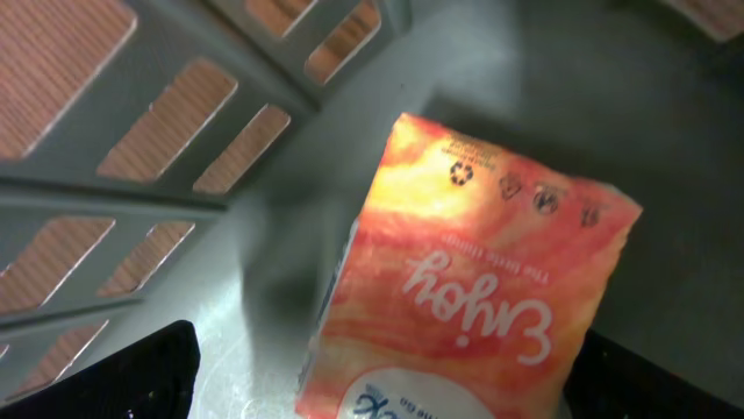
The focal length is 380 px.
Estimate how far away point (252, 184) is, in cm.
10.7
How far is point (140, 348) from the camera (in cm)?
7.9
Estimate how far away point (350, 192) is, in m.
0.105
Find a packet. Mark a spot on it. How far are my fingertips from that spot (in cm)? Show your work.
Where the fingertips would meet: at (371, 343), depth ≈ 9.5 cm
Packet: at (481, 256), depth ≈ 7.7 cm
Forward = object depth - fingertip depth = 7.7 - 9.5 = -1.8 cm
Right of the fingertips ≈ 2.3 cm
Down from the fingertips ≈ -2.4 cm
Distance = √(forward² + right² + down²) = √((-1.8)² + 2.3² + (-2.4)²) = 3.8 cm
